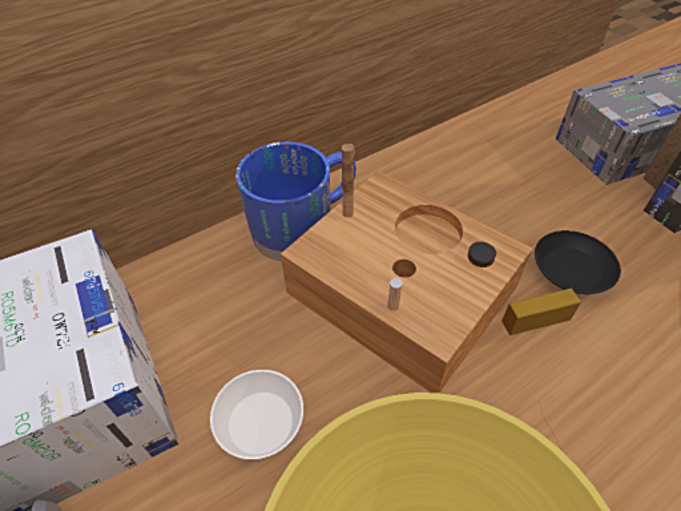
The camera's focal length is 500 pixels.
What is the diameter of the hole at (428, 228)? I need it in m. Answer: 0.05 metres
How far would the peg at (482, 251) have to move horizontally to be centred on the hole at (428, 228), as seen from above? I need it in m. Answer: 0.05 metres
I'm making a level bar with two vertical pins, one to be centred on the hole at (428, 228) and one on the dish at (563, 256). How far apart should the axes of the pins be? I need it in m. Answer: 0.13 metres
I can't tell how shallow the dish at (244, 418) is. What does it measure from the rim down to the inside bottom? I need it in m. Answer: 0.02 metres
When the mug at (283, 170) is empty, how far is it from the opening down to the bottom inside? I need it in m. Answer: 0.07 metres
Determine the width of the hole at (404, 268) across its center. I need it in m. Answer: 0.02 metres
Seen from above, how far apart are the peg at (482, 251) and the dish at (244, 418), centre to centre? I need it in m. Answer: 0.20 metres
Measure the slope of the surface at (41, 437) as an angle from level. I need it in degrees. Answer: 90°
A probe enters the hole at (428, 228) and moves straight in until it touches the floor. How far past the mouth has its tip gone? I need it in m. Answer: 0.01 metres
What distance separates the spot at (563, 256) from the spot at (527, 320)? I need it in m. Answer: 0.10 metres
